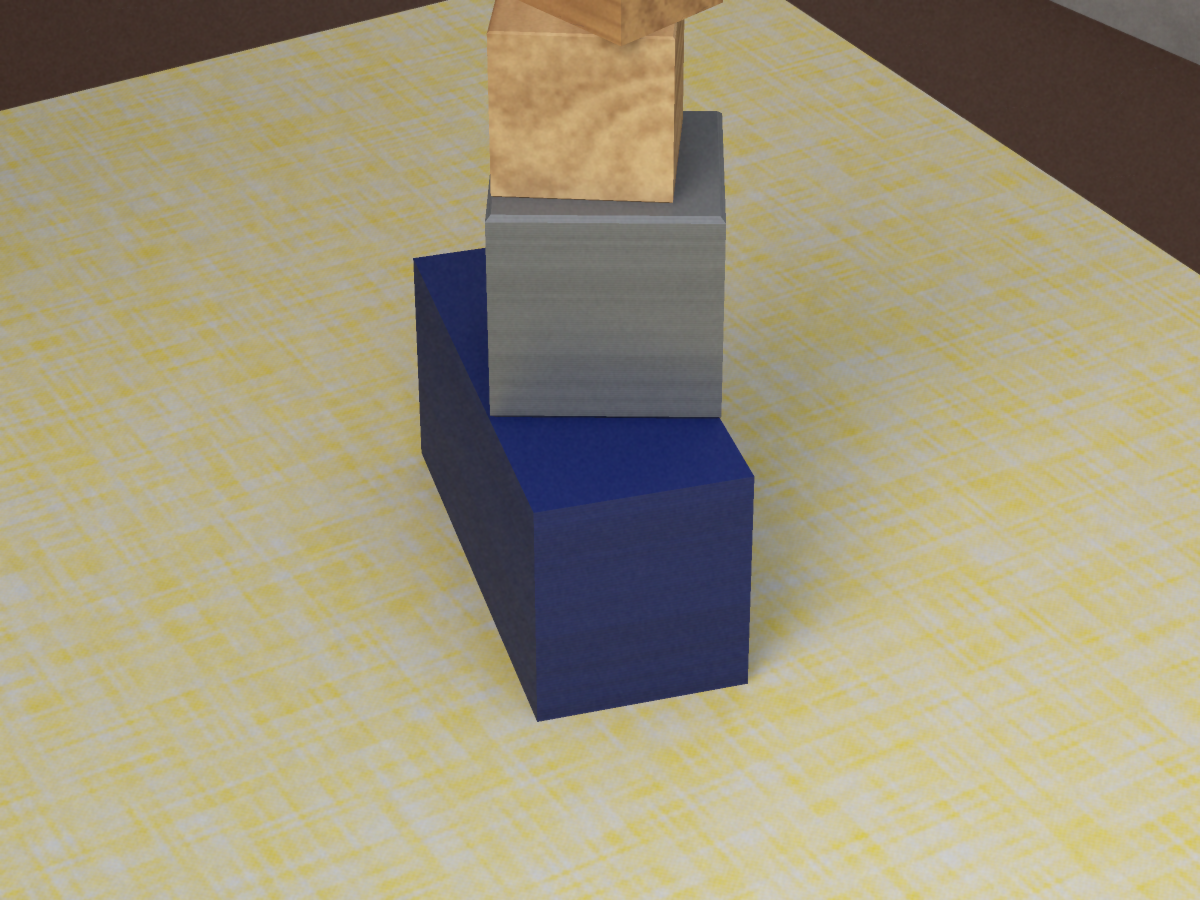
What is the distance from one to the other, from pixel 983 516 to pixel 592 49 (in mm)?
166

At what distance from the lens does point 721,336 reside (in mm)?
606

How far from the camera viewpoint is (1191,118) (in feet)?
9.079

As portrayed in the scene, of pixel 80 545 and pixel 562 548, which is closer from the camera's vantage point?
pixel 562 548

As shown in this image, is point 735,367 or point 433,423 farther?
point 735,367

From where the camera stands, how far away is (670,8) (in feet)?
1.897

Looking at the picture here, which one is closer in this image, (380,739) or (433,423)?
(380,739)

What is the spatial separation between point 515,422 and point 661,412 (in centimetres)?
3.0

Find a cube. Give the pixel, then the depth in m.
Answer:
(581, 109), 0.586 m

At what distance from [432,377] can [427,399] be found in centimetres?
1.2

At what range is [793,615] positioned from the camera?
65.0cm

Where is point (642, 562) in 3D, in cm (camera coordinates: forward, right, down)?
(60.4, 0.9, 2.3)

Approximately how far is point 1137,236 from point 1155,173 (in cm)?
193.1

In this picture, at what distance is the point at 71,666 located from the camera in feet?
2.085

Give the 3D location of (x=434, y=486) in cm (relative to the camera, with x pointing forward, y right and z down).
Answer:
(69.2, -3.9, 0.9)

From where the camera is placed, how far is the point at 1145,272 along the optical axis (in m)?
0.774

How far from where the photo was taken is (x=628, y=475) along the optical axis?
1.972 ft

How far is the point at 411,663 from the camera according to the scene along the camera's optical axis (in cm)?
63.6
